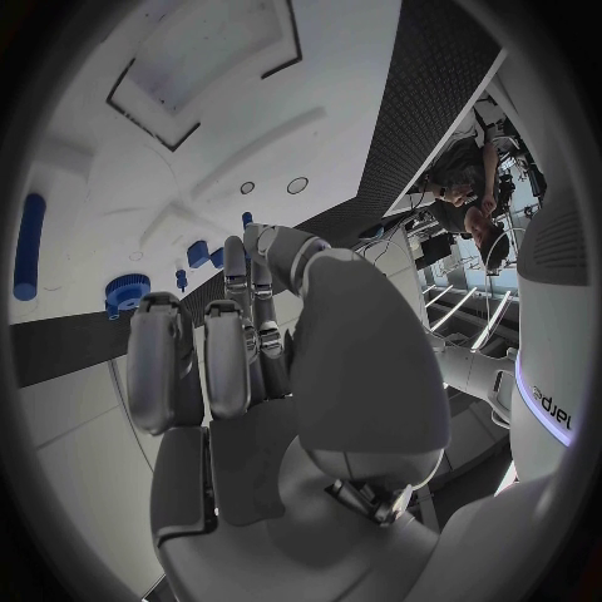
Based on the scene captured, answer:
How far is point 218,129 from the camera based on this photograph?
0.071 m

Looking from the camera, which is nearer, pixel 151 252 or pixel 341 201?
pixel 151 252

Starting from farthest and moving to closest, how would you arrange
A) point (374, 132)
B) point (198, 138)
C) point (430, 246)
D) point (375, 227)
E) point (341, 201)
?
1. point (430, 246)
2. point (375, 227)
3. point (341, 201)
4. point (374, 132)
5. point (198, 138)

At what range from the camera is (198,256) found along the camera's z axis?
0.158 m

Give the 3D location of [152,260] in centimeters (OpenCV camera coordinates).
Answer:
(-16.0, -3.5, 14.4)

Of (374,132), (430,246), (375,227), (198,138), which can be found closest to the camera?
(198,138)

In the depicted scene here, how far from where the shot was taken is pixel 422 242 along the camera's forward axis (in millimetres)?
2193

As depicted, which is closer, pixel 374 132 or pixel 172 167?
pixel 172 167

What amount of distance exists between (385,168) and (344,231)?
24.6 cm

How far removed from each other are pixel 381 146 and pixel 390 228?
1.726ft

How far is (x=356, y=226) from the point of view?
44.4 centimetres

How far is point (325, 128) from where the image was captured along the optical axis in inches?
3.99

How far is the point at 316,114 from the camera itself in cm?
8.8

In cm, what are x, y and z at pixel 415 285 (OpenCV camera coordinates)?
(101.5, -10.0, 122.3)

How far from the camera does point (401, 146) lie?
14.8 centimetres

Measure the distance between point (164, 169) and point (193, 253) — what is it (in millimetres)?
93

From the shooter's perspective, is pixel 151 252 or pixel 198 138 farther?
pixel 151 252

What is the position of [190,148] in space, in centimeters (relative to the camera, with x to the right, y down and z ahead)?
(-6.3, -7.2, 7.2)

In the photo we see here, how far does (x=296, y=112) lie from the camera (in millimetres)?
81

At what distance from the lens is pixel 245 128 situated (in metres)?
0.078

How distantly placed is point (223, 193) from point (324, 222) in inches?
8.96

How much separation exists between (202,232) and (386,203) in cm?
38.2

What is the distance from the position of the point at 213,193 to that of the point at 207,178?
1.5 centimetres
